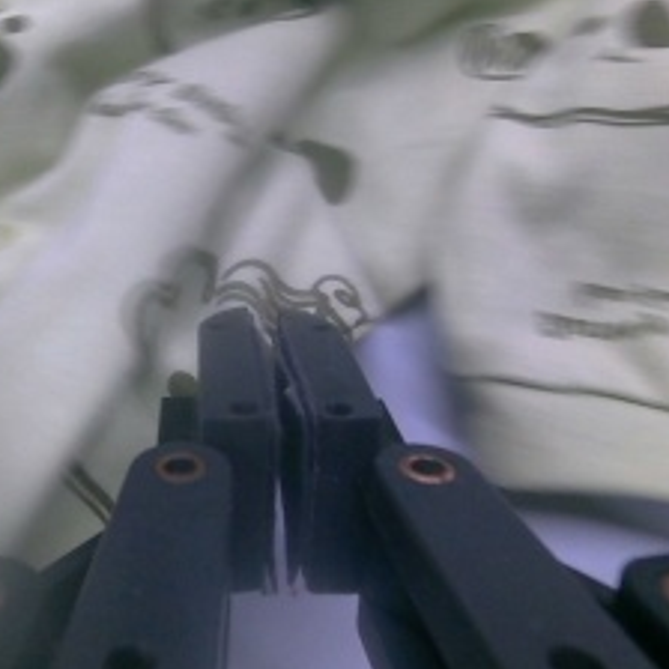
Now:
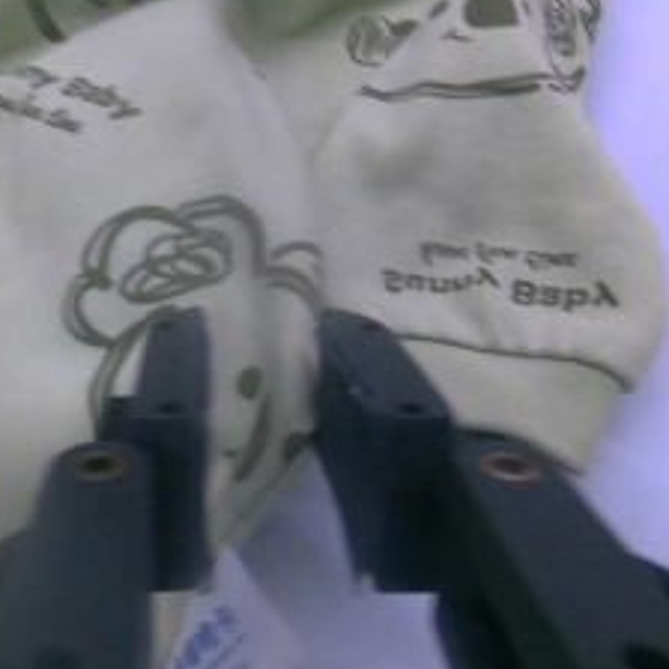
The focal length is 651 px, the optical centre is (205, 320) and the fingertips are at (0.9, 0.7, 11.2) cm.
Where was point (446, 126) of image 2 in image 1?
[608, 157]
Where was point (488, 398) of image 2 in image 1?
[668, 463]
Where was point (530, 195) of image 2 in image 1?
out of view
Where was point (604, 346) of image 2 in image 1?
out of view
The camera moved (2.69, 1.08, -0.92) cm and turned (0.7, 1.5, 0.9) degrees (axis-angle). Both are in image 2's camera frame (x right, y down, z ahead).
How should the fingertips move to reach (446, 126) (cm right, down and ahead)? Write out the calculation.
In image 1: (608, 157)
Lens distortion: small
Without the rotation = (608, 157) rotated by (-0.7, -1.5, -0.9) degrees = (581, 162)
Disparity in x = 581 − 446 = 135 px
Pixels from centre = 581 − 205 = 376 px
Depth = (focal length × move right − pixels from centre × move ahead) / disparity = (651 × 2.69 − 376 × (-0.92)) / 135 = (1751.19 − (-345.92)) / 135 = 2097.11 / 135 = 15.5 cm
Right of the camera = (x − centre x) × depth / focal length = (446 − 205) × 15.5 / 651 = 5.7 cm
Down from the camera = (y − centre y) × depth / focal length = (126 − 320) × 15.5 / 651 = -4.6 cm
Offset = (right, down, depth) − fingertips = (5.7, -4.6, 15.5) − (0.9, 0.7, 11.2) = (4.8, -5.3, 4.3) cm
Between the fingers? no
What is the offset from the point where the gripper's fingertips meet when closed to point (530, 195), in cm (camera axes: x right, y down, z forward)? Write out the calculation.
In image 1: out of view, so can't triangulate
Estimated depth ≈ 14.1 cm
Right of the camera = (x − centre x) × depth / focal length = (530 − 205) × 14.1 / 651 = 7.0 cm
Down from the camera = (y − centre y) × depth / focal length = (195 − 320) × 14.1 / 651 = -2.7 cm
Offset = (right, down, depth) − fingertips = (7.0, -2.7, 14.1) − (0.9, 0.7, 11.2) = (6.1, -3.4, 2.9) cm
Between the fingers? no
